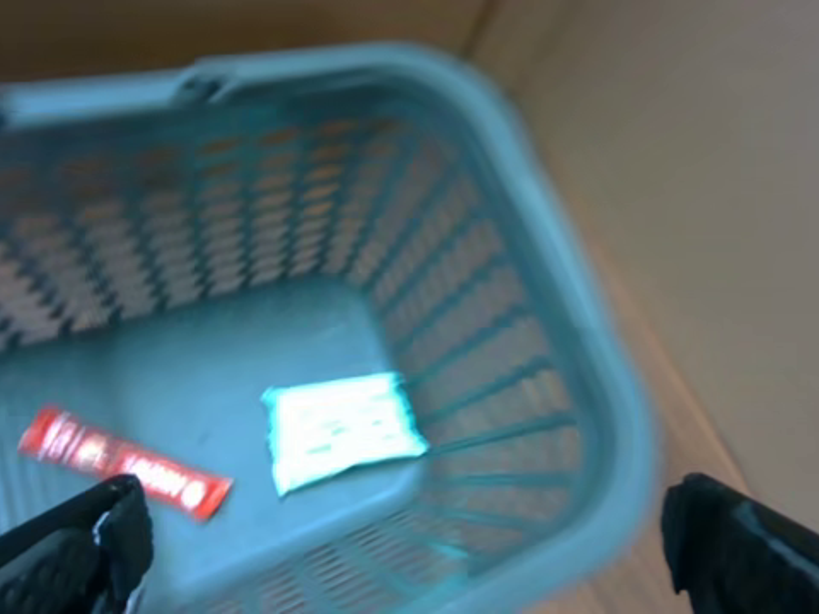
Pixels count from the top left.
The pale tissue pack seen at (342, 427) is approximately seventy-seven millimetres in width.
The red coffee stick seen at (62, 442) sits four hundred nineteen millimetres from the camera.
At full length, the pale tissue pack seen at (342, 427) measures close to one hundred twenty-one millimetres.
